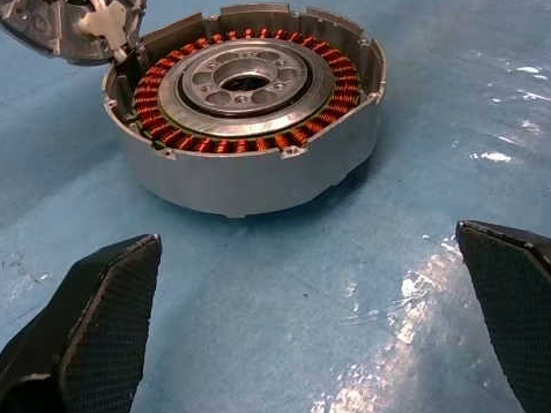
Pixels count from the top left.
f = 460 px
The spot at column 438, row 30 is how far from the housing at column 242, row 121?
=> 13cm
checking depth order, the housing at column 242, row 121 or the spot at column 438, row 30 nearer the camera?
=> the housing at column 242, row 121
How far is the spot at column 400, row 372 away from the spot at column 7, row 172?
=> 15cm
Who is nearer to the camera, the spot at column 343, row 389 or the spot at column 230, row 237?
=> the spot at column 343, row 389
